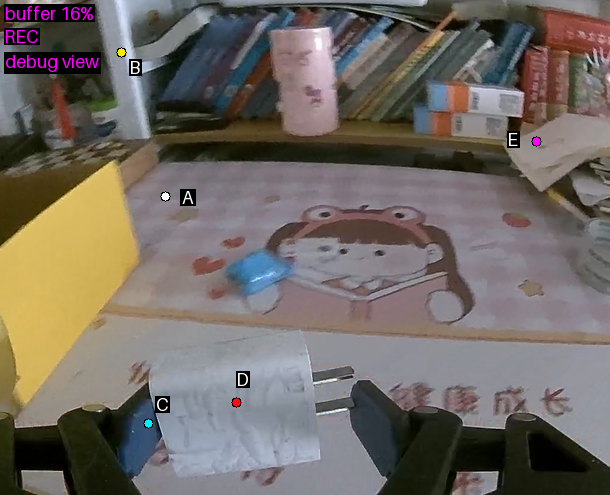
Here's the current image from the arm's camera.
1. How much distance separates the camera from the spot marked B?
Looks like 63 centimetres.
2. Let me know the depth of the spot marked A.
I'd estimate 60 centimetres.
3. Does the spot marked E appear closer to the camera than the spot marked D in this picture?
no
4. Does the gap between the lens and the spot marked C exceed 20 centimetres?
no
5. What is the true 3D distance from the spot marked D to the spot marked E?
Straight line: 58 centimetres.
